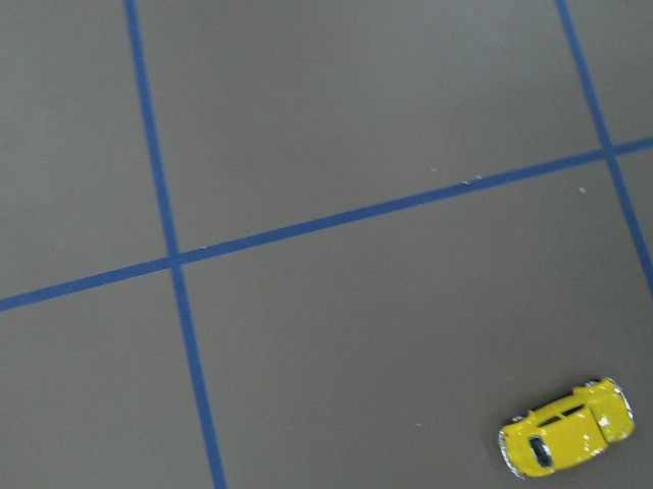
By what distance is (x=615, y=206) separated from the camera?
425 mm

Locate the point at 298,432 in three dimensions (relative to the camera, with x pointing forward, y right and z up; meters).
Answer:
(0.393, -0.023, -0.154)

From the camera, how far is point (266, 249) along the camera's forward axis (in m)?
0.409

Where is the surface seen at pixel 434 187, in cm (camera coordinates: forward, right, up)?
(42.1, 9.6, 5.2)

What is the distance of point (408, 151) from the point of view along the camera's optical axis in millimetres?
424

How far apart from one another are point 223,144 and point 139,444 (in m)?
0.262

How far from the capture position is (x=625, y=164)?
430 mm

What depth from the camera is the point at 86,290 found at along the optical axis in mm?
399

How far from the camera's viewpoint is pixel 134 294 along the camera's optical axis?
1.314ft

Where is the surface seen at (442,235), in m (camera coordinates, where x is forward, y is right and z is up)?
(0.417, 0.102, 0.009)

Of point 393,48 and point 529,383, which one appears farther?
point 393,48

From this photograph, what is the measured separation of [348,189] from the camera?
418 mm

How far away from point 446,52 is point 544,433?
341 mm

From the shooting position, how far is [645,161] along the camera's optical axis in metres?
0.431

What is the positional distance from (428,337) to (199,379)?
0.643 ft

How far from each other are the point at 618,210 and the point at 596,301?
0.085 meters

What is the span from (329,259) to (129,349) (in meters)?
0.184

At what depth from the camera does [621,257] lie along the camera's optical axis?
1.379 ft

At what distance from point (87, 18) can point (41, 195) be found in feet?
0.544

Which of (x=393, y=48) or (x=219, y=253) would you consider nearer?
(x=219, y=253)
